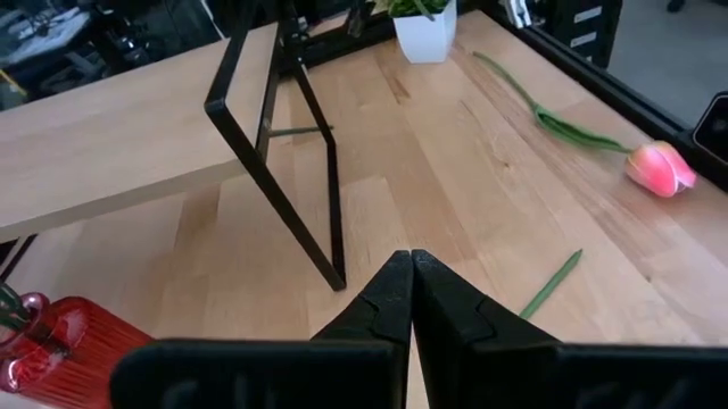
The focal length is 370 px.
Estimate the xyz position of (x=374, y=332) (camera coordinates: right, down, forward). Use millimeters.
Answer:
(1, 21, 62)

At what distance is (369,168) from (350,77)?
0.698ft

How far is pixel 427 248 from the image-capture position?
12.08 inches

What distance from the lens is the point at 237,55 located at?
21.3 cm

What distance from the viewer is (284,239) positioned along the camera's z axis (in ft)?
1.17

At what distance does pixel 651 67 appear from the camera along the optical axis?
1606 millimetres

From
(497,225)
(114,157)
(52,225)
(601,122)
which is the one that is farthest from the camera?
(601,122)

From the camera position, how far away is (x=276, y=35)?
31.2cm

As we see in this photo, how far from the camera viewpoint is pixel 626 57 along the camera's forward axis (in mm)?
1701

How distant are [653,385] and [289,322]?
0.28 meters

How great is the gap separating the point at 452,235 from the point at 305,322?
0.14m

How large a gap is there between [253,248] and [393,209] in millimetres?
141

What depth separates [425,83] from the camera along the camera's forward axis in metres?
0.48

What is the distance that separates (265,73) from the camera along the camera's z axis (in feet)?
0.86

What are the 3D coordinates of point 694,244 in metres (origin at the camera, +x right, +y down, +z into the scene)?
(0.227, 0.026, 0.253)

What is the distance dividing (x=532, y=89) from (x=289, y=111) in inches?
12.45

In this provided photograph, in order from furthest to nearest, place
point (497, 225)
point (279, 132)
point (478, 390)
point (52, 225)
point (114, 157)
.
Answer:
point (279, 132)
point (497, 225)
point (114, 157)
point (52, 225)
point (478, 390)

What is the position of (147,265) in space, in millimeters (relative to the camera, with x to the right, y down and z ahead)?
(-230, 60, 382)

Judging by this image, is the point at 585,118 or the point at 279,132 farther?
the point at 279,132

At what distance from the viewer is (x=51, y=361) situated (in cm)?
17.8

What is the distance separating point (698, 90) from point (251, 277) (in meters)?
1.88

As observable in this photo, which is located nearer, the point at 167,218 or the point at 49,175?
the point at 49,175

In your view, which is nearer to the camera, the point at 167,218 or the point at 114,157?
the point at 114,157
